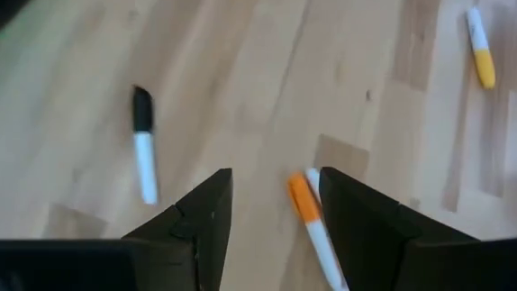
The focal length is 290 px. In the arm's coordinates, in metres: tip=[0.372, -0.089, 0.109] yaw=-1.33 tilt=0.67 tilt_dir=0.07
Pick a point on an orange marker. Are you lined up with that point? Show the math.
Orange marker: pixel (309, 214)
Where the gripper would land if lowered straight down: (245, 203)
Gap right in the picture: about 0.047 m
Gap up in the picture: about -0.009 m
Picture right, in the arm's axes = (cos(yaw), sin(yaw)) = (cos(-1.33), sin(-1.33)) = (0.238, -0.971)
Picture up, in the arm's axes = (-sin(yaw), cos(yaw)) = (0.971, 0.238)
Move = gap right * picture right + gap up * picture up = 0.047 * (0.238, -0.971) + (-0.009) * (0.971, 0.238) = (0.002, -0.048) m
Target = tip + move = (0.372, -0.089) + (0.002, -0.048) = (0.374, -0.137) m
Length of the move = sqrt(0.002^2 + (-0.048)^2) = 0.048 m
Lined up (within 0.02 m)? 0.048 >= 0.02, so no
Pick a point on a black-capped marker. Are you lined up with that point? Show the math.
Black-capped marker: pixel (143, 142)
Where the gripper would land if lowered straight down: (245, 203)
Gap right in the picture: about -0.077 m
Gap up in the picture: about 0.042 m
Picture right, in the arm's axes = (cos(yaw), sin(yaw)) = (cos(-1.33), sin(-1.33)) = (0.238, -0.971)
Picture up, in the arm's axes = (-sin(yaw), cos(yaw)) = (0.971, 0.238)
Move = gap right * picture right + gap up * picture up = -0.077 * (0.238, -0.971) + 0.042 * (0.971, 0.238) = (0.022, 0.085) m
Target = tip + move = (0.372, -0.089) + (0.022, 0.085) = (0.394, -0.004) m
Length of the move = sqrt(0.022^2 + 0.085^2) = 0.088 m
Lined up (within 0.02 m)? 0.088 >= 0.02, so no
